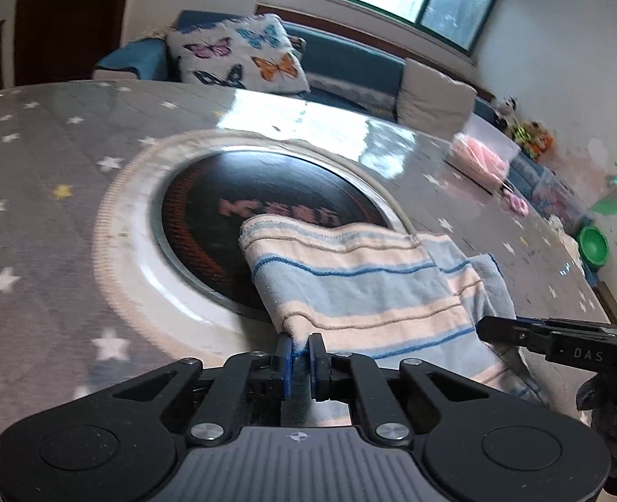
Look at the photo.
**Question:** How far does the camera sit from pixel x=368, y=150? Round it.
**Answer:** 0.5 m

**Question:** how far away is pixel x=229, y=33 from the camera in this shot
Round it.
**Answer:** 1.2 m

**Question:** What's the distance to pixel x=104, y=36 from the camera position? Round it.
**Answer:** 1.3 m

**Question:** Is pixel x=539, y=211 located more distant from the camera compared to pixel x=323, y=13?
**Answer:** no

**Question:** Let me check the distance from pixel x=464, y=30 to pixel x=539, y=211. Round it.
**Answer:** 1.9 m

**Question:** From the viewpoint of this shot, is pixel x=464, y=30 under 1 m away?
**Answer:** no

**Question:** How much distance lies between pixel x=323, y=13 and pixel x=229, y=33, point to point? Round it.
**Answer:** 1.1 m

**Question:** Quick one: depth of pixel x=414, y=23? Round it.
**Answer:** 2.1 m

